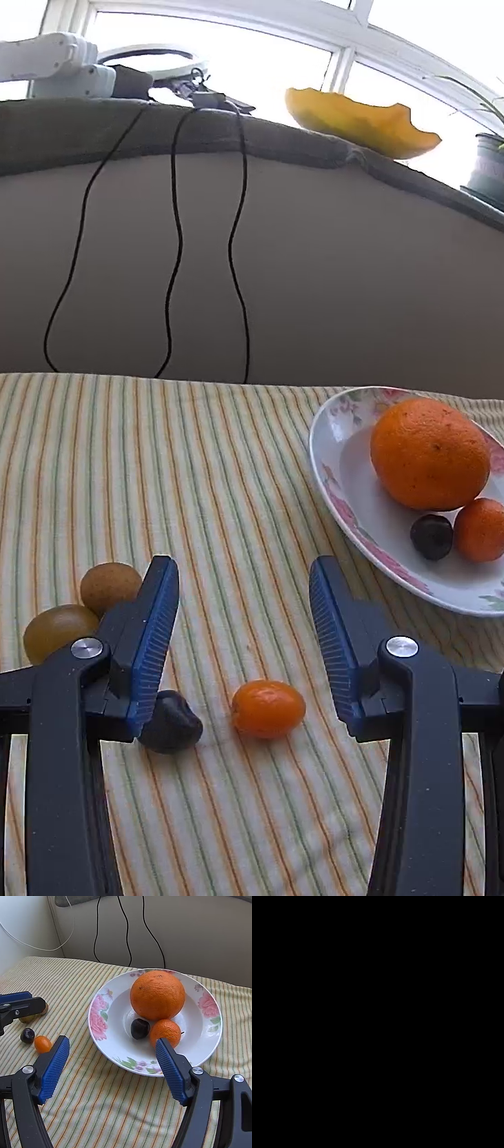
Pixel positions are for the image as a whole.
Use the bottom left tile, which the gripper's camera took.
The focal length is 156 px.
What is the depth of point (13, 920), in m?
0.37
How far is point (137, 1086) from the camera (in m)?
0.15
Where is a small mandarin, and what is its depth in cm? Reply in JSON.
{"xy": [164, 1032], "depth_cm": 15.6}
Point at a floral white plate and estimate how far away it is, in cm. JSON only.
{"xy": [209, 1016], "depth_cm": 17.7}
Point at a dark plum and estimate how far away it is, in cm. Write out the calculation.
Position in the image: (139, 1028)
Edge pixels: (140, 1018), (140, 1040)
Size in the image = 1040 − 1018 = 22 px
Real size ≈ 2.7 cm
Depth = focal length × real size / size in the image = 156 × 2.7 / 22 = 19.1 cm
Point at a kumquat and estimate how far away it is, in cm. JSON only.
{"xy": [42, 1043], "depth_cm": 18.8}
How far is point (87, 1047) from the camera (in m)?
0.20
